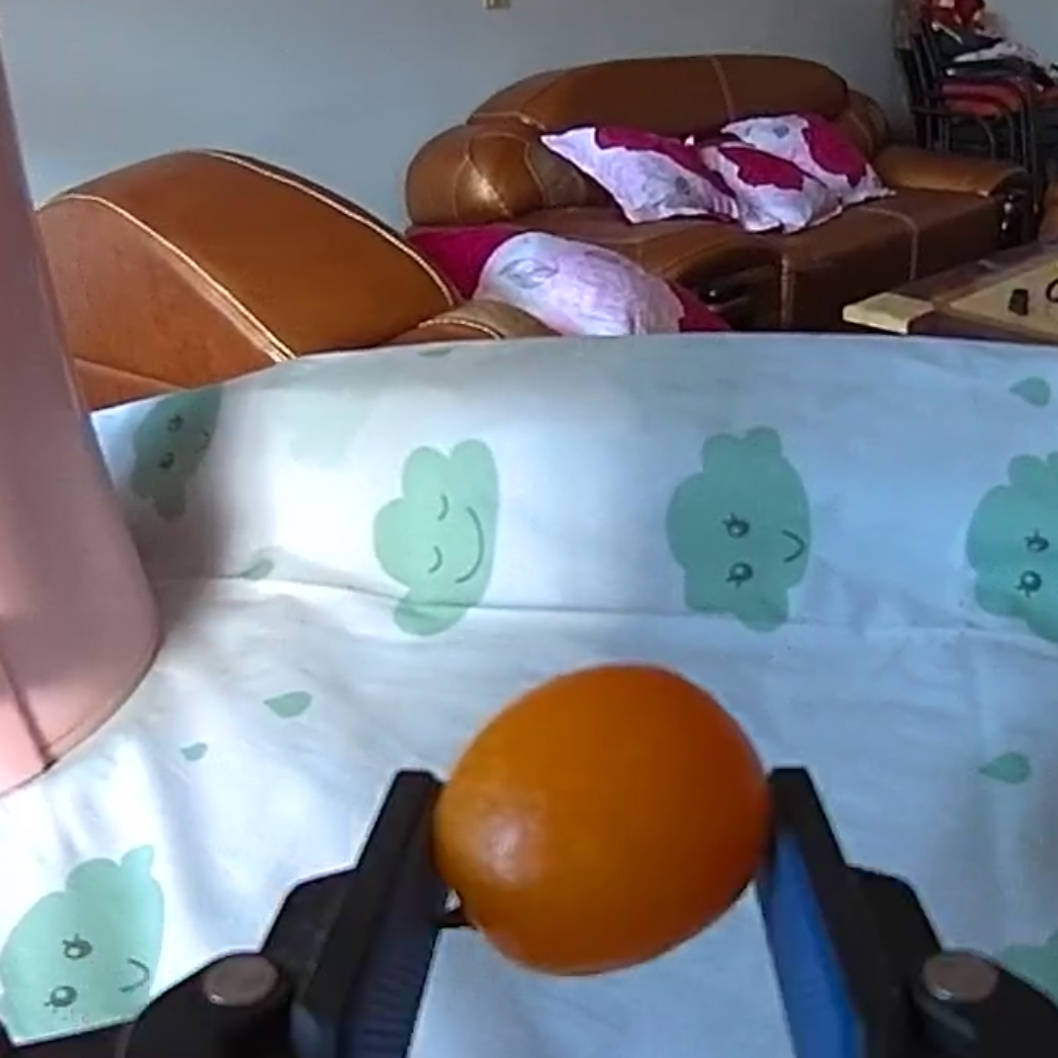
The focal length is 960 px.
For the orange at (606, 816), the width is 37 mm.
